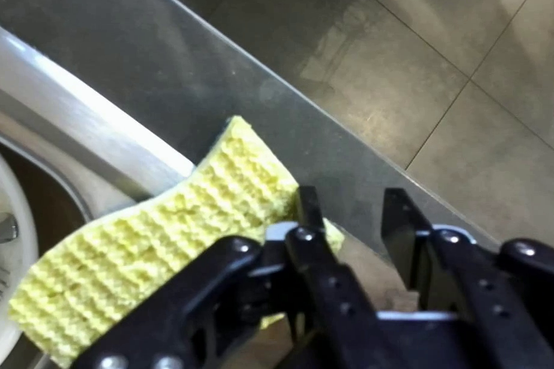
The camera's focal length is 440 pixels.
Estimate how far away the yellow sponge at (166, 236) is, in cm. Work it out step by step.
Actual size ≈ 11.6 cm
Endpoints: (27, 336), (276, 158)
Size in the image = √((276 − 27)² + (336 − 158)²) = 306 px
Depth = focal length × actual size ÷ size in the image = 440 × 11.6 ÷ 306 = 16.7 cm
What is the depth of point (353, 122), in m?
1.100
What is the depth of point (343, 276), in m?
0.100
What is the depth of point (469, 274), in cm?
10.1
